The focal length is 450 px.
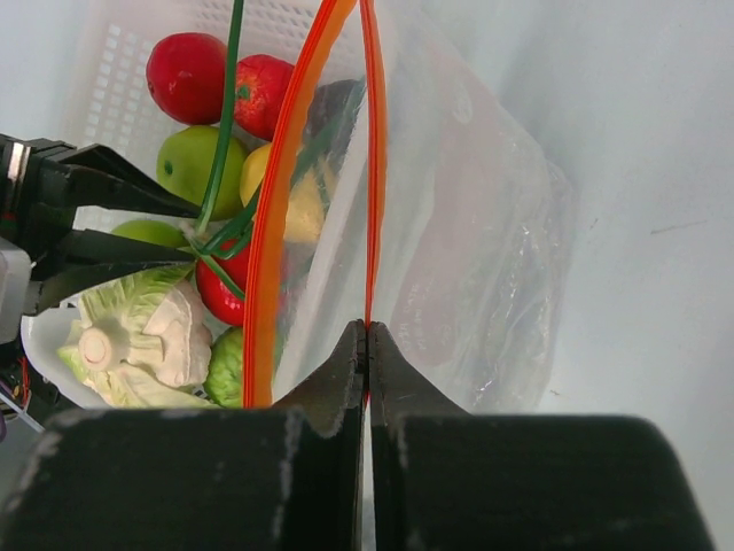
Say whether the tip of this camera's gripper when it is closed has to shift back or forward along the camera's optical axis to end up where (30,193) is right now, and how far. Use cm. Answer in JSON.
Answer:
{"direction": "forward", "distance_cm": 7.3}

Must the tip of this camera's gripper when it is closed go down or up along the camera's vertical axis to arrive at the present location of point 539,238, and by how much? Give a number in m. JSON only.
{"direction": "up", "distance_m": 0.043}

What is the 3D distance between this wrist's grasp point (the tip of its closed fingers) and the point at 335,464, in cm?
10.1

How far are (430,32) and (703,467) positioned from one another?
375 millimetres

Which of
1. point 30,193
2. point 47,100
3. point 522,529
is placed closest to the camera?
point 522,529

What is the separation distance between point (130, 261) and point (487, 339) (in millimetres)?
262

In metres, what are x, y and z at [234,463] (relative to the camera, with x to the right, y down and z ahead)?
(-0.010, 0.014, 0.033)

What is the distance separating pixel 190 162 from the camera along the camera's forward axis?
0.36 m

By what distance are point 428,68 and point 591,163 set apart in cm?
14.5

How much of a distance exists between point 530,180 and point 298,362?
213 mm

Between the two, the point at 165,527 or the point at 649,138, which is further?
the point at 649,138

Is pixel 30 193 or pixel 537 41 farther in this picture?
pixel 537 41

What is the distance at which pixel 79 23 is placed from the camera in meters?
0.51

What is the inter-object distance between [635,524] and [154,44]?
0.46 metres

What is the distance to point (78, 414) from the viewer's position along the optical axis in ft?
0.12

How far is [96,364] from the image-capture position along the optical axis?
321mm

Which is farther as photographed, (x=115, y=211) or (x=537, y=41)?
(x=115, y=211)

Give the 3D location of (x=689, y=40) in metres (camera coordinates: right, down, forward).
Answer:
(0.215, -0.153, 0.294)

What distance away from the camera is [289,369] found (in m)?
0.30

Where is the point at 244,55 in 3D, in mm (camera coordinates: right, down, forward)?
(-104, -188, 389)

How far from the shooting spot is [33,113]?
1.765 feet

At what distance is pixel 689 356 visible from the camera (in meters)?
0.30

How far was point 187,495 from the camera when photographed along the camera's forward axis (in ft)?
0.10

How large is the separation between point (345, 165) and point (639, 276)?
216 mm

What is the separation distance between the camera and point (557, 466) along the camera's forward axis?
33mm

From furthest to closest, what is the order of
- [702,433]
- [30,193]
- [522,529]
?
[702,433] → [30,193] → [522,529]

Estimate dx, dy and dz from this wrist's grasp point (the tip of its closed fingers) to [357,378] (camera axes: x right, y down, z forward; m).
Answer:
(-0.001, 0.006, -0.052)
